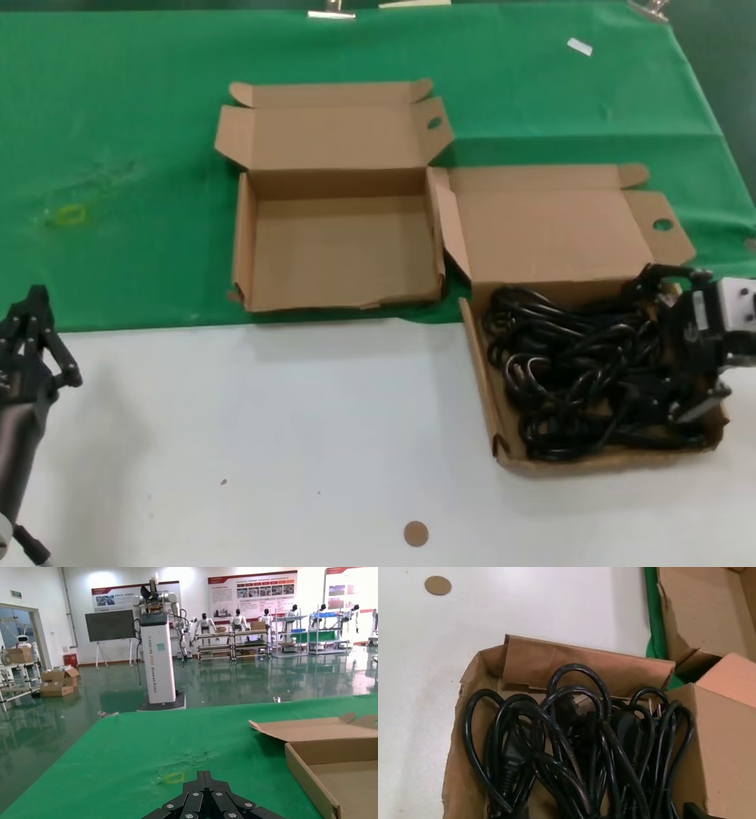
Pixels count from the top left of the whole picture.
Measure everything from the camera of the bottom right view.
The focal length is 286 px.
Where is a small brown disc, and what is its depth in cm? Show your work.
Location: (438, 585)
Endpoints: (425, 585), (451, 585)
Apparent size = 451 - 425 = 26 px
True size ≈ 2.7 cm
Depth = focal length × true size / apparent size = 286 × 2.7 / 26 = 29.7 cm
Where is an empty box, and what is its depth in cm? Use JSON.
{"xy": [714, 588], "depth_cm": 45.4}
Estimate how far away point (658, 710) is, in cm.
30.0
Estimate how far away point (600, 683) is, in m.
0.257
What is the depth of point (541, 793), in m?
0.253
